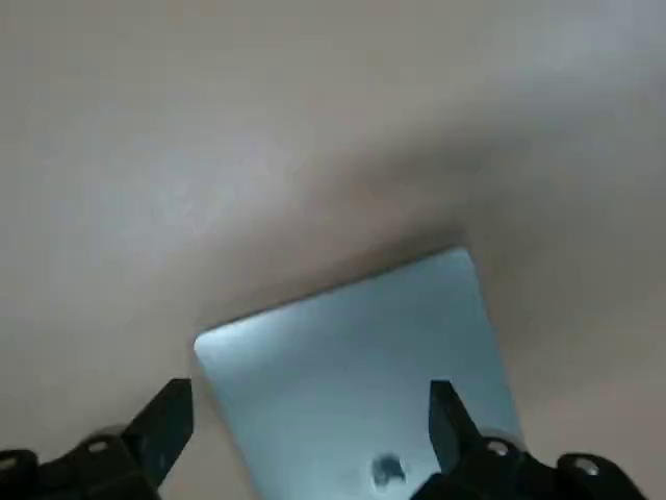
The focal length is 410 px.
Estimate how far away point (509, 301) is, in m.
0.31
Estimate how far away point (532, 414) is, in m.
0.32
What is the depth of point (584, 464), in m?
0.09
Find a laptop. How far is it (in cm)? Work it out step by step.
Position in the image: (319, 379)
Opposite edges: (234, 439), (498, 351)
Apparent size = √((498 − 234)² + (439 − 351)²) = 278 px
Physical size ≈ 21.5 cm
Depth = focal length × physical size / apparent size = 410 × 21.5 / 278 = 31.7 cm
